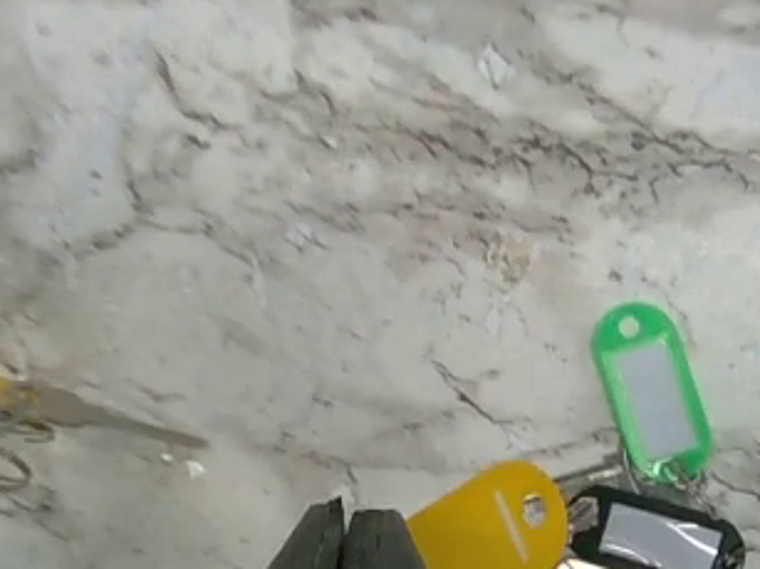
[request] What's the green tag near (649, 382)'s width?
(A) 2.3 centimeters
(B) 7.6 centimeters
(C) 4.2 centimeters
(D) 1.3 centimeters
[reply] A
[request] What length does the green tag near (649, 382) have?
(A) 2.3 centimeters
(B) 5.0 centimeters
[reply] B
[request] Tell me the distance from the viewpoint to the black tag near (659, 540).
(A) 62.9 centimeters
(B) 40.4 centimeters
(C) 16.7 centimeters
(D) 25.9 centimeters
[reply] D
